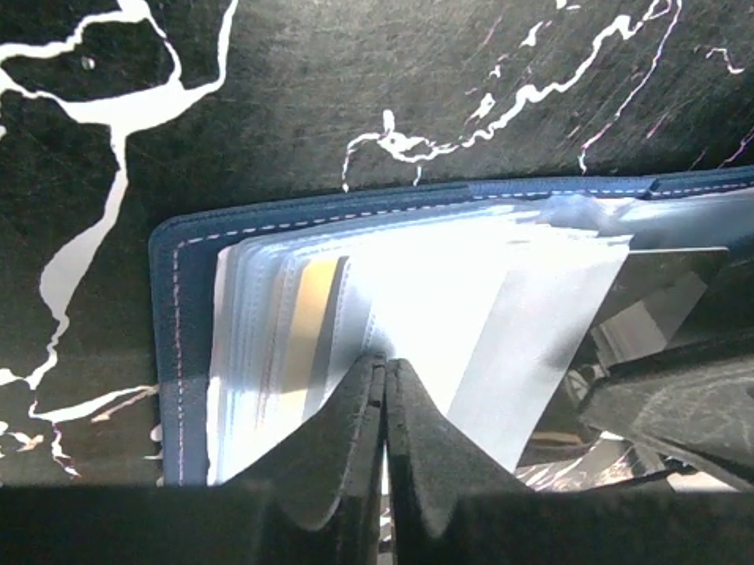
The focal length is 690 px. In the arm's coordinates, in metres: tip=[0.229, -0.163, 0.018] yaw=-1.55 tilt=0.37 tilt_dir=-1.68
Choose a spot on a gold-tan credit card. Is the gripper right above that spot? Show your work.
Gold-tan credit card: at (316, 319)
Going straight down, the gripper lands at: (364, 328)
Offset right in the image ≈ -0.012 m
Offset up in the image ≈ 0.016 m
Image right, in the arm's axes = (cos(yaw), sin(yaw)) = (cos(-1.55), sin(-1.55)) = (0.021, -1.000)
Image up, in the arm's axes = (-sin(yaw), cos(yaw)) = (1.000, 0.021)
Move = offset right × image right + offset up × image up = -0.012 × (0.021, -1.000) + 0.016 × (1.000, 0.021) = (0.016, 0.012) m
Goal = tip + move = (0.229, -0.163) + (0.016, 0.012) = (0.245, -0.151) m
Distance to move = √(0.016² + 0.012²) = 0.02000 m
Lined up (within 0.02 m)? 0.02000 ≥ 0.02, so no
